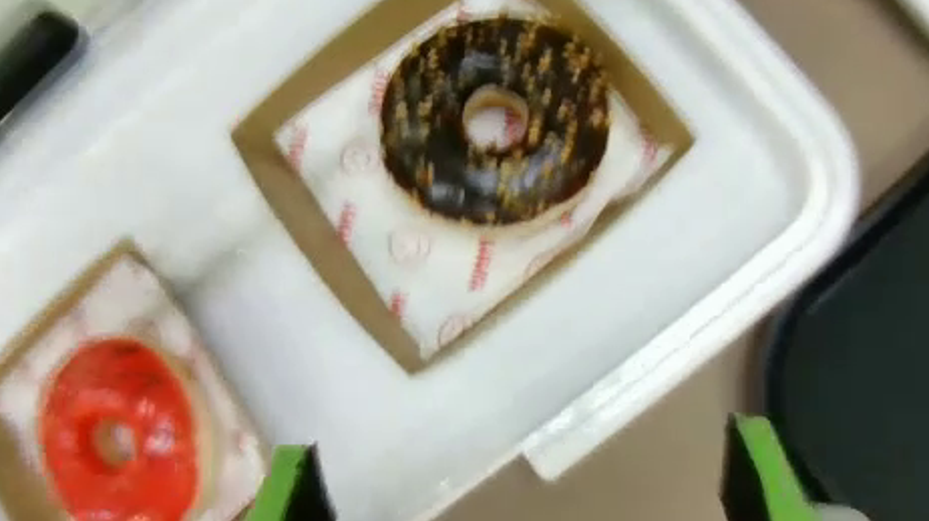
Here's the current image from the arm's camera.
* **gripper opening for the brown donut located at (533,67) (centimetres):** 8.9
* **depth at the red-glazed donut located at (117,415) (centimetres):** 27.9
